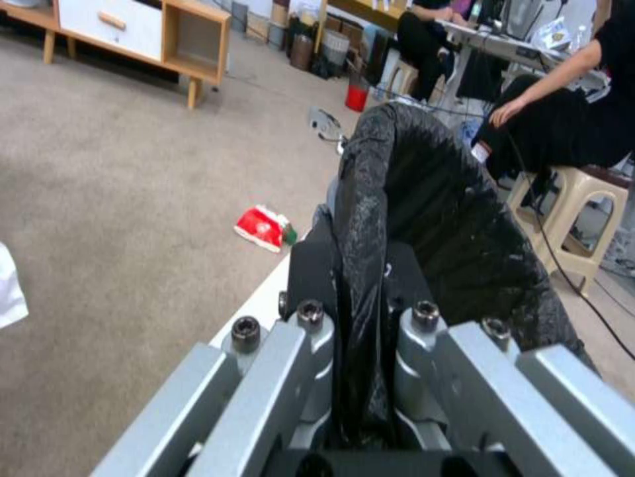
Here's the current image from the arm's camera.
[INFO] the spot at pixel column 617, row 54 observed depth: 49.1 in
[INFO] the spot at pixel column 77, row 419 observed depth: 22.3 in
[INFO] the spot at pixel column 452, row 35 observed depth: 95.6 in
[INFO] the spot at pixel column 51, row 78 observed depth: 58.8 in
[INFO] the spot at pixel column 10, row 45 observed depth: 62.9 in
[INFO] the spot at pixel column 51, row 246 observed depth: 32.0 in
